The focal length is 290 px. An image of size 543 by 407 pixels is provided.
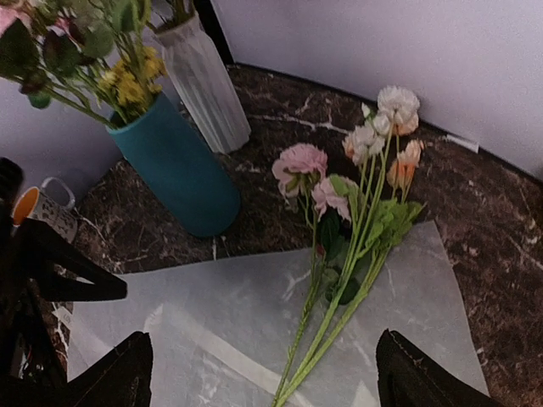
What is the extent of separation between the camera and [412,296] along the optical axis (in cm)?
30.3

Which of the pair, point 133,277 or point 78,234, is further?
point 78,234

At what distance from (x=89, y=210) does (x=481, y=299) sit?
0.68 metres

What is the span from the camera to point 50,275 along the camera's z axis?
0.16 m

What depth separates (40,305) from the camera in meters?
0.43

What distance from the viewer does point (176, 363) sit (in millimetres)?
325

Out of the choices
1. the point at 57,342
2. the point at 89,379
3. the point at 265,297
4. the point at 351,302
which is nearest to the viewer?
the point at 89,379

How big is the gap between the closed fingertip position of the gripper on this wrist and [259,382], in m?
0.25

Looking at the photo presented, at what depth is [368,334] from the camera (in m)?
0.29

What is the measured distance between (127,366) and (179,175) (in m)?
0.26

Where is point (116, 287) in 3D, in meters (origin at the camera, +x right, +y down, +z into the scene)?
(-0.102, 0.058, 0.179)

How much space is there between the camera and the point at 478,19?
0.25 metres

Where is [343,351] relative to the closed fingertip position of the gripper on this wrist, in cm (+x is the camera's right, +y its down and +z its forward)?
(9.0, 11.5, 19.9)

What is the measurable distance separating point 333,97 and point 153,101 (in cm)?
36.6

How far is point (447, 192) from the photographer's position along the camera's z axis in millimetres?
360

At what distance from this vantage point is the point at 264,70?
2.127ft

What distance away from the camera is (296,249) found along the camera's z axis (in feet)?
1.23

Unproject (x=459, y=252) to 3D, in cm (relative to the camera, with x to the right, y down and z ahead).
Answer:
(25.2, 6.2, 31.2)

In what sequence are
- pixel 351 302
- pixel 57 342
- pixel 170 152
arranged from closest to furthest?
pixel 170 152 → pixel 351 302 → pixel 57 342

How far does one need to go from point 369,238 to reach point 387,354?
241mm

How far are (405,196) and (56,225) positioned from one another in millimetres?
588

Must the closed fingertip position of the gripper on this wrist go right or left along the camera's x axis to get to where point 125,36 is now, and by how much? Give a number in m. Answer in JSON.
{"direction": "left", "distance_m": 0.119}

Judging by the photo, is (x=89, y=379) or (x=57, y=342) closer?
(x=89, y=379)

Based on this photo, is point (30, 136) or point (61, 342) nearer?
point (61, 342)

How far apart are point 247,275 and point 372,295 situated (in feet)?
0.53

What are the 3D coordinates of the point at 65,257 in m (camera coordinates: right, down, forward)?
(-0.130, 0.035, 0.158)

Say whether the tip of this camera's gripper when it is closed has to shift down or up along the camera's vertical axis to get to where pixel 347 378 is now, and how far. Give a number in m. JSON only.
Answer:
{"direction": "down", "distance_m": 0.142}
